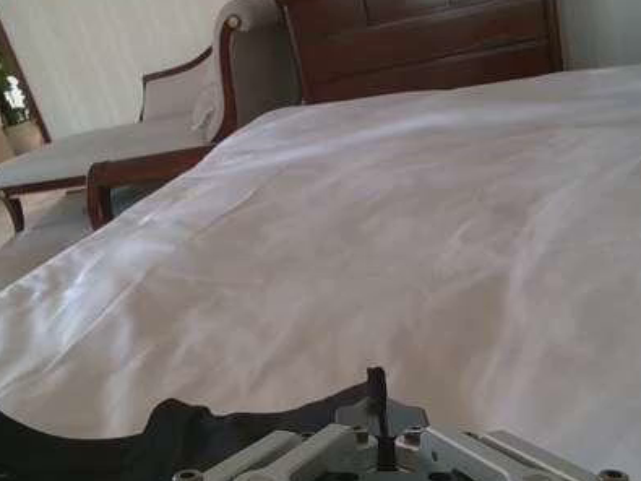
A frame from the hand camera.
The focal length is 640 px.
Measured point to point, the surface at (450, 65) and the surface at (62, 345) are 8 ft apart.
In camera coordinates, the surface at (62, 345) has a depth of 2 ft.
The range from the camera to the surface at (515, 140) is 3 ft.
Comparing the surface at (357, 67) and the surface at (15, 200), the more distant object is the surface at (15, 200).
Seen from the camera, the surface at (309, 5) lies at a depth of 9 ft.
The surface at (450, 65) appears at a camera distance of 9 ft.
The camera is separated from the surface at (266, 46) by 10 ft.
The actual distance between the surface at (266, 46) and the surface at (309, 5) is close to 1 ft.
